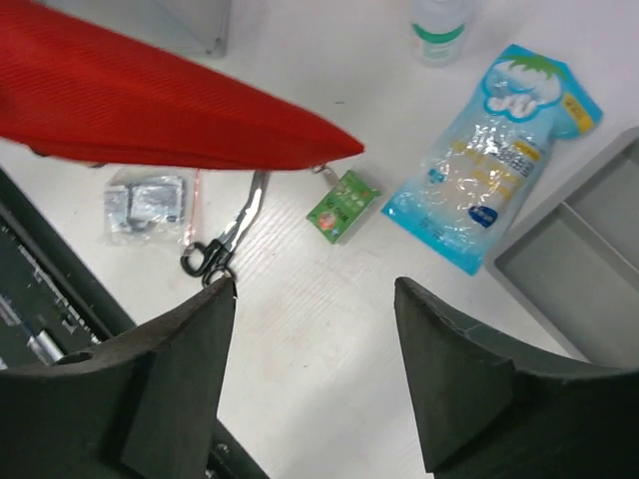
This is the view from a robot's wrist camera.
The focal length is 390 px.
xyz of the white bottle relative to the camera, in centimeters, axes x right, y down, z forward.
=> (8.2, -15.3, 26.8)
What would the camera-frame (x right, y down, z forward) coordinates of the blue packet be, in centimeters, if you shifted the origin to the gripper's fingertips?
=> (13.3, -7.7, 15.8)
